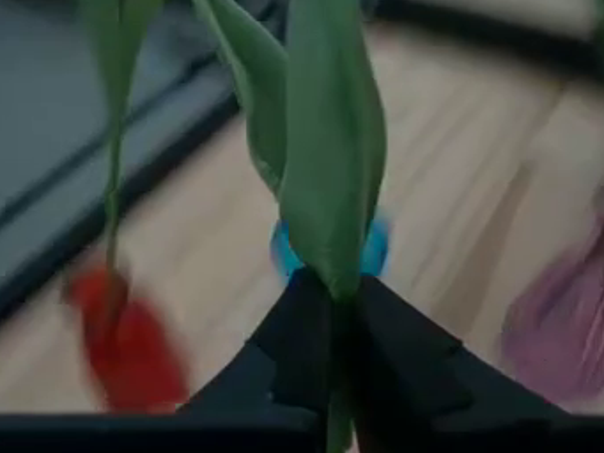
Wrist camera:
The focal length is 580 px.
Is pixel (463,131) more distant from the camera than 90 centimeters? no
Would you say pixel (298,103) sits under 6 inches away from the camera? yes
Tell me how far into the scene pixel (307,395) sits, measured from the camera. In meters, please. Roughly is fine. 0.06 meters
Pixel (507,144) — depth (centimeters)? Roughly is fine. 50 centimeters
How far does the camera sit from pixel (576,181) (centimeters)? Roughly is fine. 46 centimeters
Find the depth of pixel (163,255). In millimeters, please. 447 millimeters
